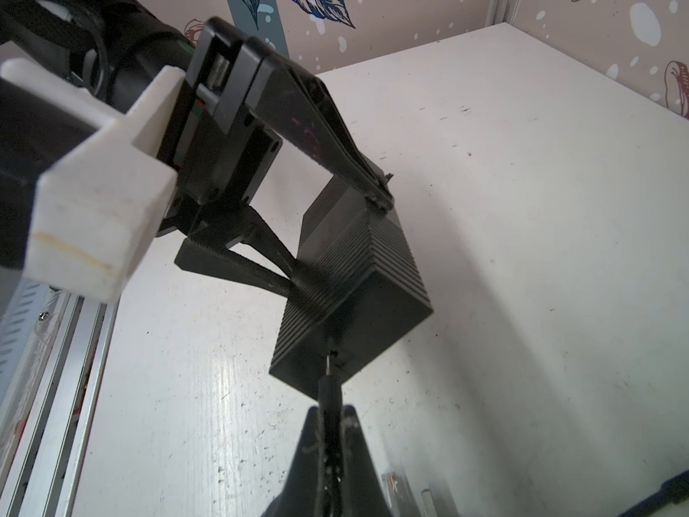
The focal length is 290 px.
> Estimate the distance from the camera to the switch at (358,277).
approximately 10.1 centimetres
> Which has the lower depth value, the spot at pixel (104,338) or the plug at (329,393)?
the plug at (329,393)
> Compute the depth of the spot at pixel (222,445) in camera coordinates.
approximately 22.3 centimetres
> From where this photo was taken, how far away is the small port at (335,353)?
approximately 11.3 centimetres
> Checking: how far is the spot at pixel (104,338) from the spot at pixel (222,445)?
approximately 17.1 centimetres
> distance the plug at (329,393) and the small port at (335,353)
approximately 1.8 centimetres
> what's the real distance the spot at pixel (434,422) to the switch at (358,277)
approximately 17.0 centimetres
